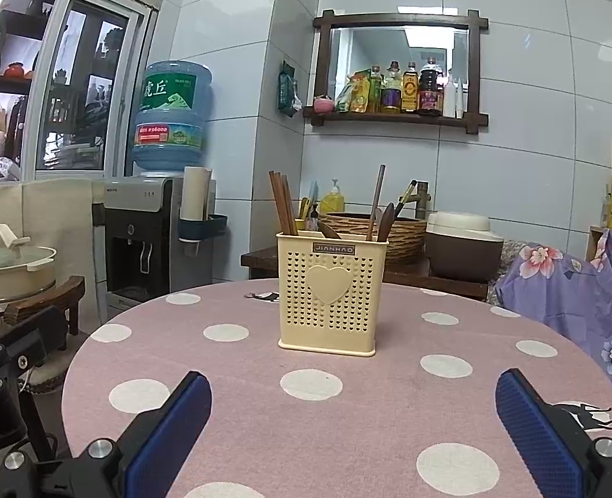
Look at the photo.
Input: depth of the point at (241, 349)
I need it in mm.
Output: Roughly 475 mm.
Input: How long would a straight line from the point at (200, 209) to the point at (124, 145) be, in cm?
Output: Somewhere around 52.6 cm.
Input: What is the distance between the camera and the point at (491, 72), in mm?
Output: The camera is 1229 mm from the point at (491, 72).
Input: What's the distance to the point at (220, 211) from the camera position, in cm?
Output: 130.5 cm or so.
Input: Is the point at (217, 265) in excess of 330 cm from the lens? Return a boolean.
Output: False
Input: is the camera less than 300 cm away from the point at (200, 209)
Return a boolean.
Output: True
